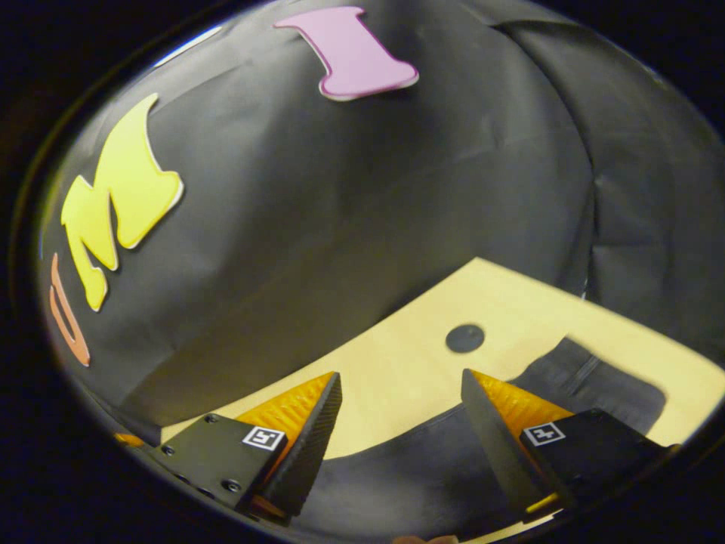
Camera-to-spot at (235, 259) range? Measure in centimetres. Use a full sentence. In camera coordinates, the spot at (235, 259) has a depth of 28.3 centimetres.
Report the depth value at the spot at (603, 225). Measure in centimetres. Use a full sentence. In this image, the depth of the spot at (603, 225) is roughly 40.2 centimetres.
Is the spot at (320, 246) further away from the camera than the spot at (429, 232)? No.
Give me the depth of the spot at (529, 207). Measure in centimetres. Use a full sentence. The distance between the camera and the spot at (529, 207) comes out to 39.7 centimetres.
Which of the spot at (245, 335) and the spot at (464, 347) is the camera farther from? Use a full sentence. Seen from the camera, of the spot at (245, 335) and the spot at (464, 347) the further one is the spot at (245, 335).
